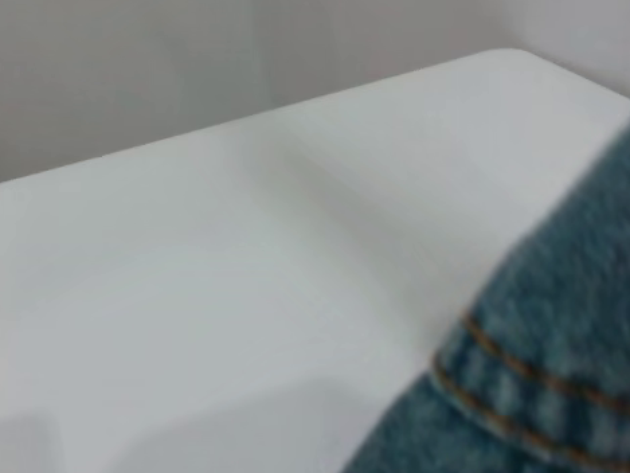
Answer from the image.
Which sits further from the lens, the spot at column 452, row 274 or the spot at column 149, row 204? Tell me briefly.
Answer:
It's the spot at column 149, row 204.
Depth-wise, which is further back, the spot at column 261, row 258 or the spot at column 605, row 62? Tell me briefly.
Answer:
That would be the spot at column 605, row 62.
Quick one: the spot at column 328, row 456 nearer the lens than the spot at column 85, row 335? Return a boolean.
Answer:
true
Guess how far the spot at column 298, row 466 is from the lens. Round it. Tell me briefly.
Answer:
Its depth is about 33 centimetres.
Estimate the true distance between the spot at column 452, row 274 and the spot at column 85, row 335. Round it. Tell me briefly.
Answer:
Roughly 19 centimetres.
